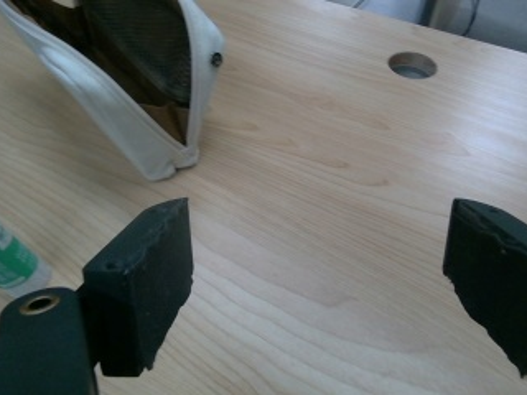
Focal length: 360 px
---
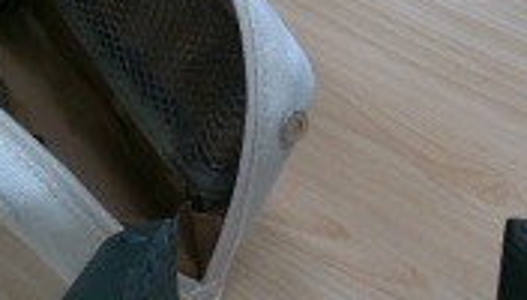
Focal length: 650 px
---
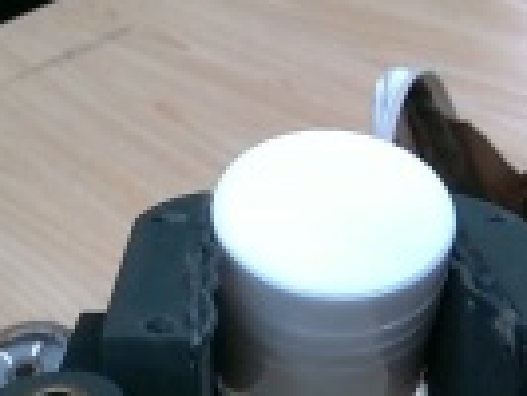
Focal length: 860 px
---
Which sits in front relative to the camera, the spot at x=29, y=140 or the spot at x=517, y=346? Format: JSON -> {"result": "spot at x=517, y=346"}
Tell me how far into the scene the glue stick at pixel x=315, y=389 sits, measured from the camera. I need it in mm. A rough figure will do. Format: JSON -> {"result_mm": 90}
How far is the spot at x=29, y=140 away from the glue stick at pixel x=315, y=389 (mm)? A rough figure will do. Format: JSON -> {"result_mm": 389}
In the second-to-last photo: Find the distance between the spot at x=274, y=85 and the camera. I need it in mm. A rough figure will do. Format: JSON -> {"result_mm": 182}
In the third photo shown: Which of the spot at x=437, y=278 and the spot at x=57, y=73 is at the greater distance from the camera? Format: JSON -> {"result": "spot at x=57, y=73"}
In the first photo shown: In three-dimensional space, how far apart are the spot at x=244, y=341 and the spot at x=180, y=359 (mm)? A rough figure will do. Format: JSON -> {"result_mm": 36}
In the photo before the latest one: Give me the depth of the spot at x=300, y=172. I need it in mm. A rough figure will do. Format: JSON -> {"result_mm": 285}
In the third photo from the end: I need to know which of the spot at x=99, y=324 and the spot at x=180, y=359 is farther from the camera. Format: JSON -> {"result": "spot at x=180, y=359"}
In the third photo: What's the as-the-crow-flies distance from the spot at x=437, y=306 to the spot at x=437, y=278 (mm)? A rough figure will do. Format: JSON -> {"result_mm": 5}
